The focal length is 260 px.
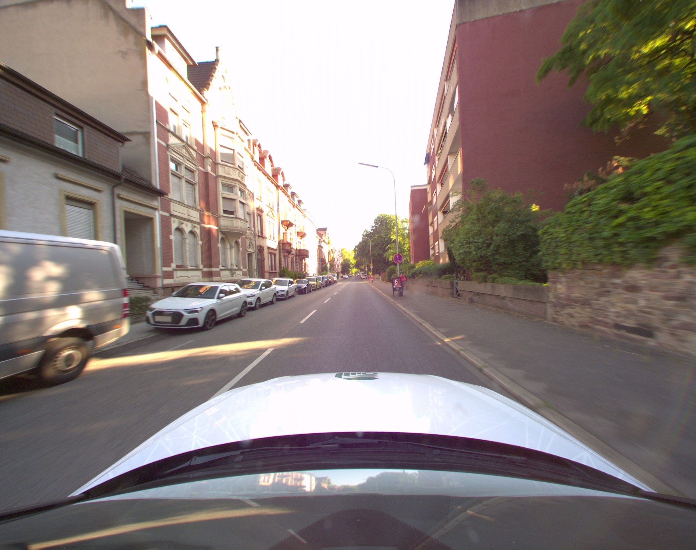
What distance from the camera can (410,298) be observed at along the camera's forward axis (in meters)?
14.9

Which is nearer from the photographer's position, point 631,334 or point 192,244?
point 631,334

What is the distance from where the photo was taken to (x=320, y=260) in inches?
2803

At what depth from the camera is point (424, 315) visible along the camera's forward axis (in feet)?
29.6

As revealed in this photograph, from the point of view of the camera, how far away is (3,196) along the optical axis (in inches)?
298

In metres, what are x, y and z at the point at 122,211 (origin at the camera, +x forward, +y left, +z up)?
(11.39, 10.08, 2.67)

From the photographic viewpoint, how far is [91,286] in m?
4.65

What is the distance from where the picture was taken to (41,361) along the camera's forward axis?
3872 millimetres

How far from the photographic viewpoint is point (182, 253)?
50.6ft

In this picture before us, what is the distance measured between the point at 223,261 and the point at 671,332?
2161 cm

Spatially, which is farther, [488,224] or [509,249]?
[488,224]

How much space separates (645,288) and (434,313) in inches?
214

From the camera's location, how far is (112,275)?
5.01 meters

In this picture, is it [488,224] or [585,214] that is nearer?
[585,214]

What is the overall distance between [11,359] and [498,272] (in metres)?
11.8

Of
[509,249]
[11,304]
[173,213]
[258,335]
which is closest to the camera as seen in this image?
[11,304]

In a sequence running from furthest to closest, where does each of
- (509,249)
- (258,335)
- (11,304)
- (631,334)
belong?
(509,249) → (258,335) → (631,334) → (11,304)

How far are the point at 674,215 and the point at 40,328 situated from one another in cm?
942

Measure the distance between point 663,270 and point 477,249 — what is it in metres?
6.00

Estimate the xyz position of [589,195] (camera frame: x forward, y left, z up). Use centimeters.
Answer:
(523, -476, 155)

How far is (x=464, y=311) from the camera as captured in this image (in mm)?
9242

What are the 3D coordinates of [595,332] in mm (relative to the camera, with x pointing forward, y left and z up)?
(5314, -4944, -1187)

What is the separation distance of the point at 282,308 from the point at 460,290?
874 centimetres
